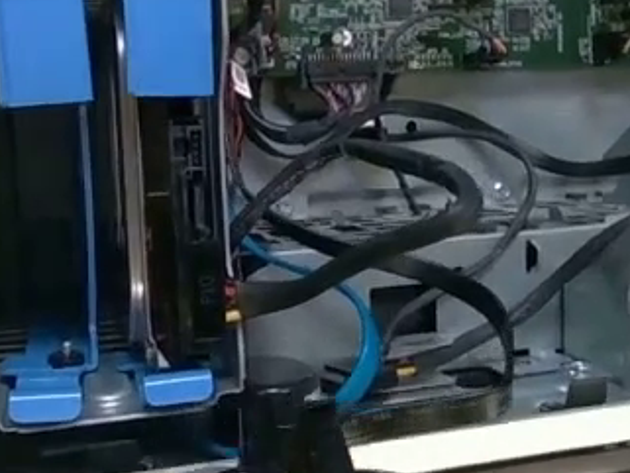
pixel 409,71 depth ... 0.35 metres
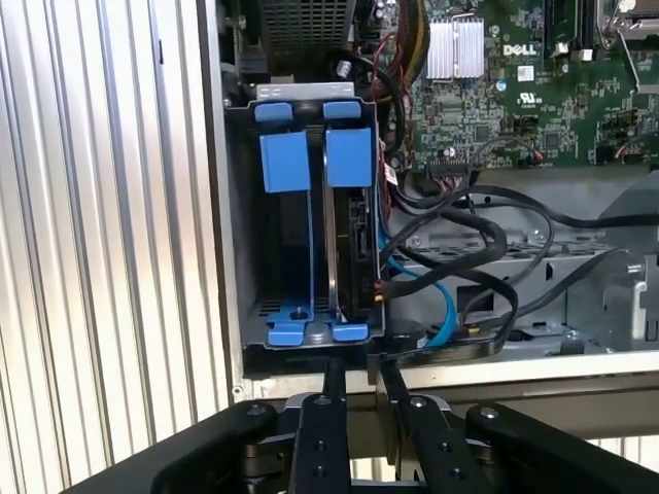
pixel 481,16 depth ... 0.31 metres
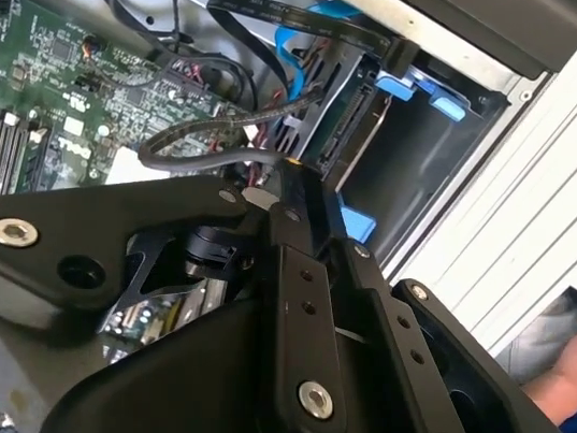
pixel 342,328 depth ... 0.10 metres
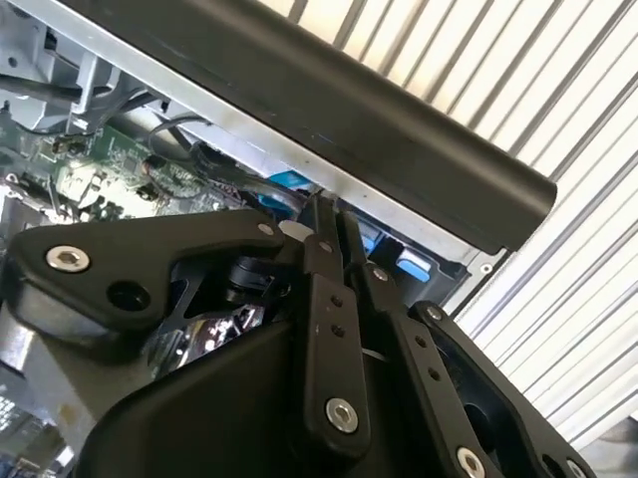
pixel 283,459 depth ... 0.06 metres
